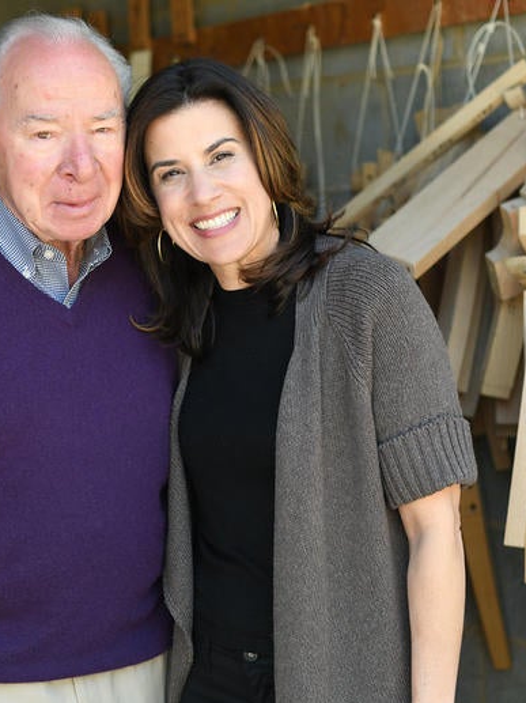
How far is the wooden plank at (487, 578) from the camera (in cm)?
220.5
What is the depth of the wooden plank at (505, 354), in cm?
204.5
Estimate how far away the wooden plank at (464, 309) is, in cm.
213.3
